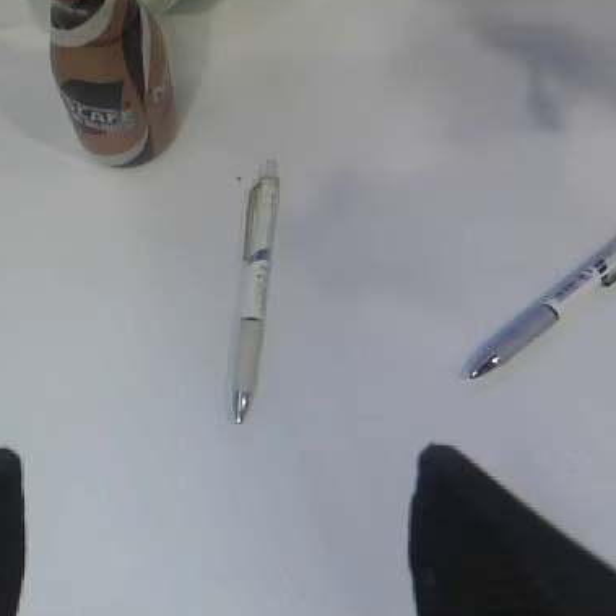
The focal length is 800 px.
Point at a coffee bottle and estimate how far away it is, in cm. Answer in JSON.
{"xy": [109, 60], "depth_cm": 36.5}
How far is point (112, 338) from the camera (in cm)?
42.5
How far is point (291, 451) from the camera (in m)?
0.40
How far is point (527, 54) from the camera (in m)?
0.47
